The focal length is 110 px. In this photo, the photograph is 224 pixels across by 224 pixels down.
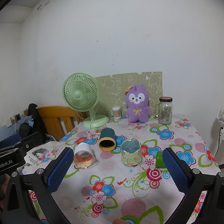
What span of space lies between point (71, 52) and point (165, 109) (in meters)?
0.749

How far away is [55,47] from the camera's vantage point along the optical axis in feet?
2.257

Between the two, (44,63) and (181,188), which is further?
(44,63)

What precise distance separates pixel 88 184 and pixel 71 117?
0.666 m

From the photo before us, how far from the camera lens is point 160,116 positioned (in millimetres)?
529

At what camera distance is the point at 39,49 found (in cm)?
73.0

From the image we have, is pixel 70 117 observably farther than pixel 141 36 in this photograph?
Yes

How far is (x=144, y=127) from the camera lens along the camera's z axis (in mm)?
533

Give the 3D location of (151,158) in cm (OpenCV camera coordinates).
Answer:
(13.3, 15.7, 31.8)

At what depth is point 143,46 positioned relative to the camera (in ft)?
1.780

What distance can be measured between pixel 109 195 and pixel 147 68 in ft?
2.136

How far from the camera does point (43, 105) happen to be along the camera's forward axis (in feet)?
3.028

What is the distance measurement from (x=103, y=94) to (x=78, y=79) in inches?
9.58

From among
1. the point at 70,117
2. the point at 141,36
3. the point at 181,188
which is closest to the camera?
the point at 181,188

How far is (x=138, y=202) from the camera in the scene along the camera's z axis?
0.178 meters

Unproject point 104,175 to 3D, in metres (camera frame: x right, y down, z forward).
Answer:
(-0.024, 0.193, 0.281)

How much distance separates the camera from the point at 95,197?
20.9 cm
